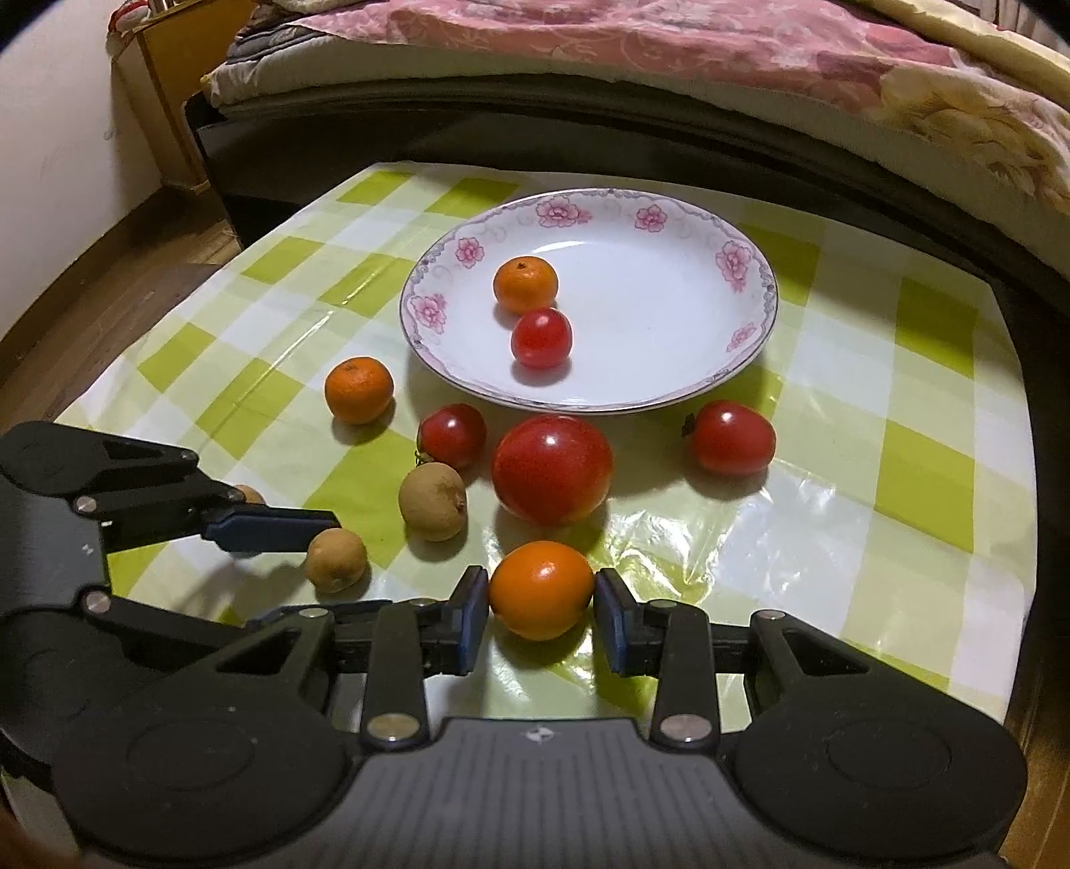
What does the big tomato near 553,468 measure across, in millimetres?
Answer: Somewhere near 42 mm.
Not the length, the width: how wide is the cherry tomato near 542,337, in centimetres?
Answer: Approximately 2.7 cm.
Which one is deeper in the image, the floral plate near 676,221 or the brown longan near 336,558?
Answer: My answer is the floral plate.
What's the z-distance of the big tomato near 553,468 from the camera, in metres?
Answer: Looks like 0.164 m.
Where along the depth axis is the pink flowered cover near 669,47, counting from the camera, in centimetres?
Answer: Estimated at 20.1 cm.
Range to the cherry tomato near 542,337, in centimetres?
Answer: About 20.8 cm.
